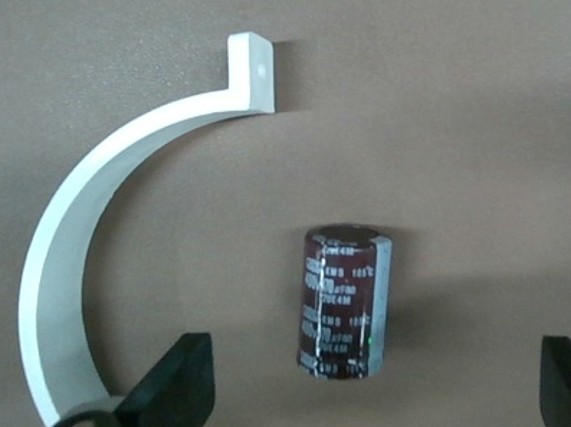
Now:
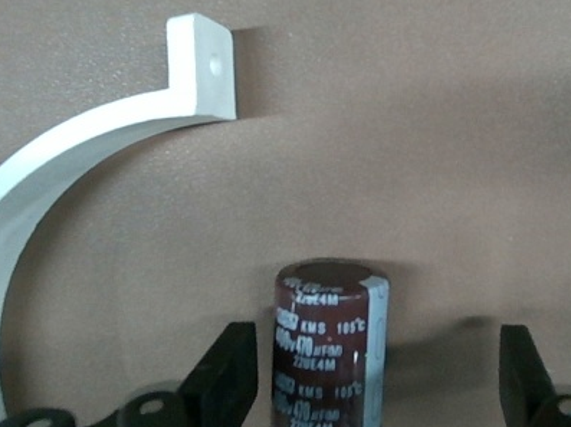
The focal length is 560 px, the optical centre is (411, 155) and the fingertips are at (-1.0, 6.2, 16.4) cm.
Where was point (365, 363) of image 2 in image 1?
[372, 300]
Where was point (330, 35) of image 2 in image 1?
[350, 48]
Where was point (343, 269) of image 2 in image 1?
[357, 231]
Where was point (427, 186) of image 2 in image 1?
[425, 169]
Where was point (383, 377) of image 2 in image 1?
[386, 313]
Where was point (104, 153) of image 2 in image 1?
[169, 137]
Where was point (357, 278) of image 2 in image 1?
[368, 237]
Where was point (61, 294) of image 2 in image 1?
[132, 247]
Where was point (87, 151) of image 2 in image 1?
[157, 137]
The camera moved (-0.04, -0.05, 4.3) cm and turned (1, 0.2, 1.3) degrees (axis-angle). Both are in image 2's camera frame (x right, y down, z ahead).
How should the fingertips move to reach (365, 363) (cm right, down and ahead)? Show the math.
Same point in image 1: (372, 300)
Lens distortion: small
Corrected for the turn = (372, 300) rotated by (-1, -0.2, -1.3) degrees = (373, 311)
Disparity in y = 311 − 363 = -52 px
Pixels from centre = 311 − 155 = 156 px
Depth = (focal length × move down − pixels from centre × move ahead) ÷ disparity = (560 × (-0.05) − 156 × 4.3) ÷ (-52) = (-28 − 670.8) ÷ (-52) = -698.8 ÷ (-52) = 13.4 cm
Right of the camera = (x − centre x) × depth ÷ focal length = (365 − 411) × 13.4 ÷ 560 = -1.1 cm
Down from the camera = (y − centre y) × depth ÷ focal length = (363 − 155) × 13.4 ÷ 560 = 5.0 cm
Offset = (right, down, depth) − fingertips = (-1.1, 5.0, 13.4) − (-1.0, 6.2, 16.4) = (-0.1, -1.2, -3.0) cm
Is that point where the fingertips would close? maybe
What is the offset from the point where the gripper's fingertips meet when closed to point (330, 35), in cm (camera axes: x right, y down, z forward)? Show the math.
Same point in image 1: (350, 48)
Lens distortion: small
Corrected for the turn = (350, 48) rotated by (-1, -0.2, -1.3) degrees = (346, 59)
Disparity in y = 59 − 35 = 24 px
Pixels from centre = 59 − 155 = -96 px
Depth = (focal length × move down − pixels from centre × move ahead) ÷ disparity = (560 × (-0.05) − (-96) × 4.3) ÷ 24 = (-28 − (-412.8)) ÷ 24 = 384.8 ÷ 24 = 16.0 cm
Right of the camera = (x − centre x) × depth ÷ focal length = (330 − 411) × 16.0 ÷ 560 = -2.3 cm
Down from the camera = (y − centre y) × depth ÷ focal length = (35 − 155) × 16.0 ÷ 560 = -3.4 cm
Offset = (right, down, depth) − fingertips = (-2.3, -3.4, 16.0) − (-1.0, 6.2, 16.4) = (-1.3, -9.6, -0.4) cm
Is that point where the fingertips would close? no
